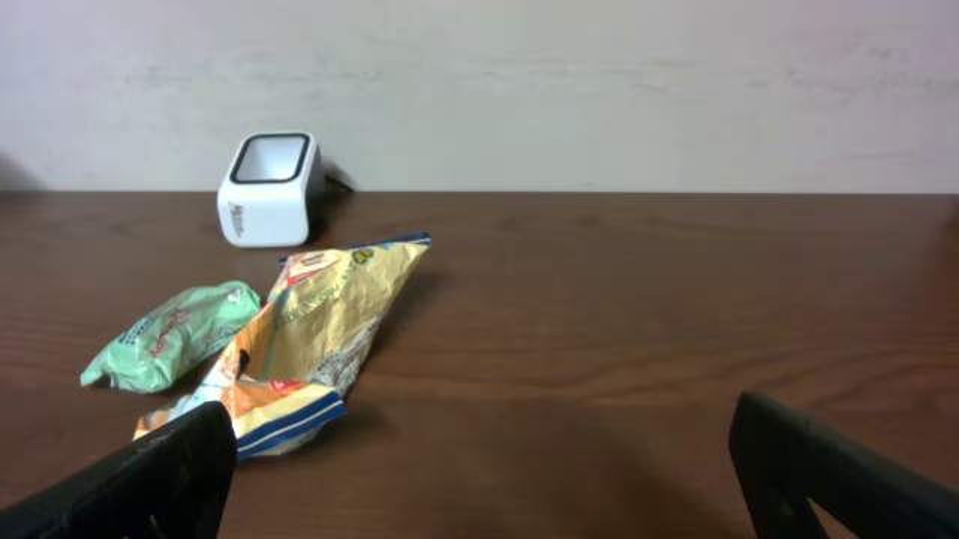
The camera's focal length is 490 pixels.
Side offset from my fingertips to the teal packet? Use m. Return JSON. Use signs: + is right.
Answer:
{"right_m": -0.202}
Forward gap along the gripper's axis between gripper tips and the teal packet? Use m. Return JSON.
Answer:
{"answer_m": 0.220}
